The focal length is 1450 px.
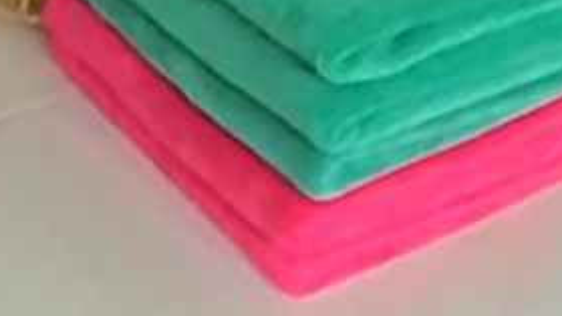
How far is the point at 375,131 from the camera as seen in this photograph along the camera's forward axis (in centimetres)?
49.0

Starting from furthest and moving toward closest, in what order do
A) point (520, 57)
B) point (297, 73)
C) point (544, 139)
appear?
point (544, 139), point (520, 57), point (297, 73)

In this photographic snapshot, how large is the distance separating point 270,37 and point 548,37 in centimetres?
11.1

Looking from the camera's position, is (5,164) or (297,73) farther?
(5,164)

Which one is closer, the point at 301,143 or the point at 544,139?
the point at 301,143

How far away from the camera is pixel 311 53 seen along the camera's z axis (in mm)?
454

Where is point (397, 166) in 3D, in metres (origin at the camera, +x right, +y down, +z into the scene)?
(0.042, 0.003, 0.523)

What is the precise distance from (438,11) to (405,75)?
2.5cm

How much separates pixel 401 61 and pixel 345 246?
86 mm

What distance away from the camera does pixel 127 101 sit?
55.8cm

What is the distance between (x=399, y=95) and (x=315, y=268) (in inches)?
3.14

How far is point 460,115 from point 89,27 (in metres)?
0.155

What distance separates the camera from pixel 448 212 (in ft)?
1.833

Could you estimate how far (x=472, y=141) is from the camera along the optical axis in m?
0.547

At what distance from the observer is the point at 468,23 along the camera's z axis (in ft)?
1.607

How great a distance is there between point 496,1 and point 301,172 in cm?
8.9

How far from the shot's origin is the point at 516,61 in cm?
52.0

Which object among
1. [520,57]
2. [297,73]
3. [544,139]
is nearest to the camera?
[297,73]

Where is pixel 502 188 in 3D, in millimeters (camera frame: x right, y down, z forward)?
(86, 12, 569)

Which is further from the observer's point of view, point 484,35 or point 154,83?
point 154,83

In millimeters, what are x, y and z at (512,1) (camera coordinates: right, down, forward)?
(80, -54, 503)

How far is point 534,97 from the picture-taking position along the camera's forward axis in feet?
1.806

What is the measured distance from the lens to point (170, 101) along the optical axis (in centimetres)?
54.8
